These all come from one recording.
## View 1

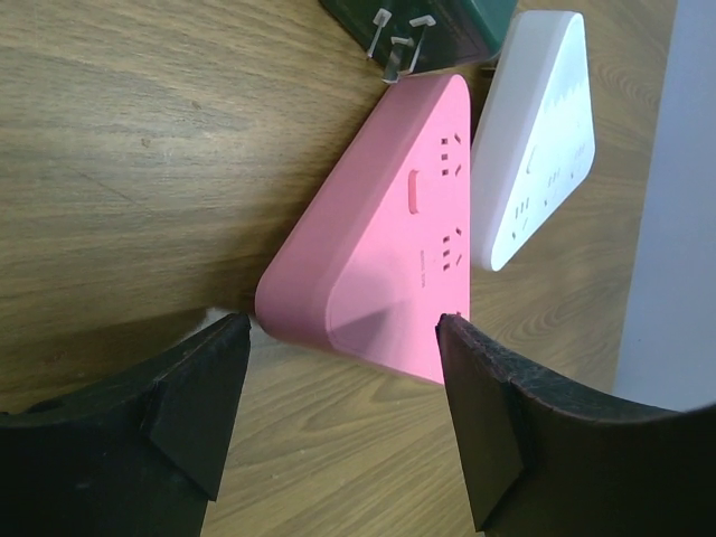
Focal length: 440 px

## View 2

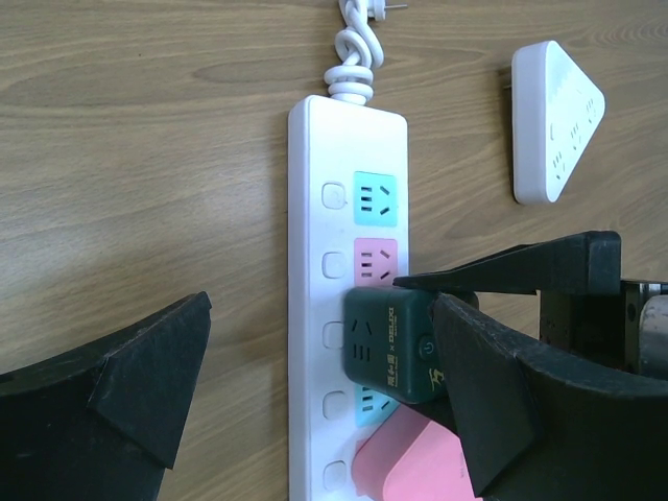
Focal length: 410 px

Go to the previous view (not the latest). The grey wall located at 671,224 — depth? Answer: 22.0 inches
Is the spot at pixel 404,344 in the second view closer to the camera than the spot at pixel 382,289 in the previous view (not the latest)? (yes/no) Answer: No
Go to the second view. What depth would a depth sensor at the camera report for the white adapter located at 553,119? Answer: 13.6 inches
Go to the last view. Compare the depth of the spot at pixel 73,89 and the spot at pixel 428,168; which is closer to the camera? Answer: The spot at pixel 73,89
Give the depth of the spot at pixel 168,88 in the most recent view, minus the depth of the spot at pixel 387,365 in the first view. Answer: 2.6 inches
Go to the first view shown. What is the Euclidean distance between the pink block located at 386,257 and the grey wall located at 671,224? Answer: 22.4 inches
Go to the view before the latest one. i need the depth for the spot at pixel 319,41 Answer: 6.7 inches
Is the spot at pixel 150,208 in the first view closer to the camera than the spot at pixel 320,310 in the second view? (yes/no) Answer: Yes
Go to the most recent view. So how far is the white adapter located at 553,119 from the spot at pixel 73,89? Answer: 13.8 inches
